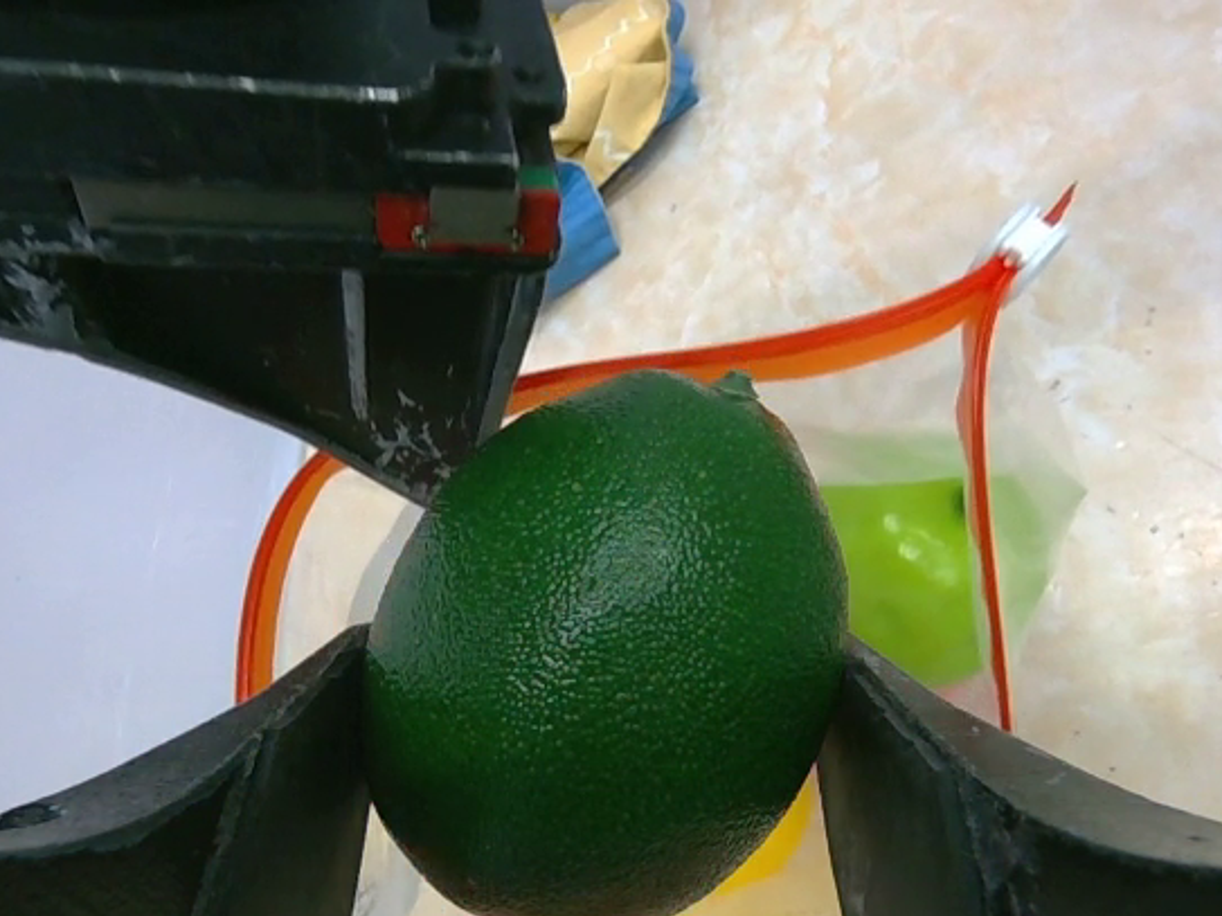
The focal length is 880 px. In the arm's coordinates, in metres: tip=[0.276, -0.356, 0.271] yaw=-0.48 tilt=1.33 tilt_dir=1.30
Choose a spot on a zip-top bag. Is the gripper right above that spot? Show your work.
Zip-top bag: pixel (1036, 485)
Where the gripper would land: (602, 654)
Offset right in the picture ≈ 0.019 m
Offset up in the picture ≈ 0.117 m
Picture right, in the arm's axes = (cos(yaw), sin(yaw)) = (cos(-0.48), sin(-0.48)) = (0.887, -0.462)
Picture up, in the arm's axes = (-sin(yaw), cos(yaw)) = (0.462, 0.887)
Move = offset right × picture right + offset up × picture up = 0.019 × (0.887, -0.462) + 0.117 × (0.462, 0.887) = (0.071, 0.095) m
Goal = tip + move = (0.276, -0.356) + (0.071, 0.095) = (0.347, -0.261) m
Distance to move = √(0.071² + 0.095²) = 0.119 m
Lined up (within 0.02 m)? 0.119 ≥ 0.02, so no
